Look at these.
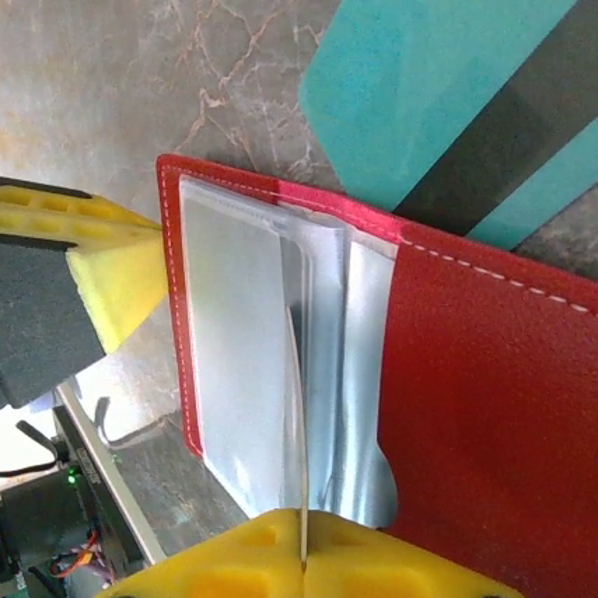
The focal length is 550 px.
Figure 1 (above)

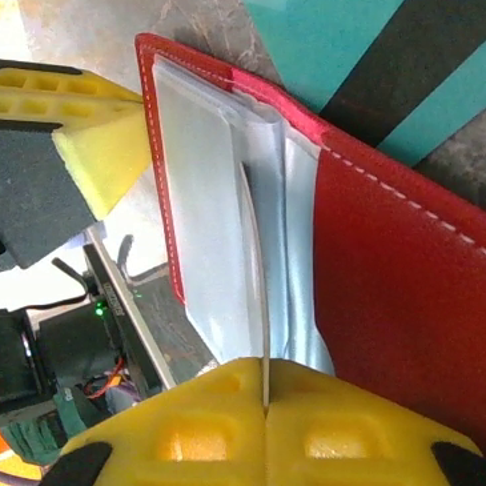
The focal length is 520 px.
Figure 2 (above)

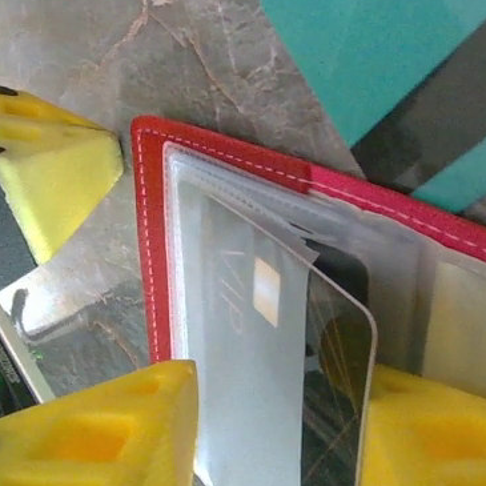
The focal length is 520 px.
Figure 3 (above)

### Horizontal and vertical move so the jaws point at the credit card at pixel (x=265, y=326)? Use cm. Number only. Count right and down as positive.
-0.1, -0.3

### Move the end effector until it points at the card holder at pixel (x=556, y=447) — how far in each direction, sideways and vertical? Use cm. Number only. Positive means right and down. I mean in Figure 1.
3.5, -2.4

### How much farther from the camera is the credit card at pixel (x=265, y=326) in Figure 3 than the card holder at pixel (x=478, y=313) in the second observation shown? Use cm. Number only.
3.3

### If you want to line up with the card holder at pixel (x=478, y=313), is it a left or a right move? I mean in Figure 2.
right

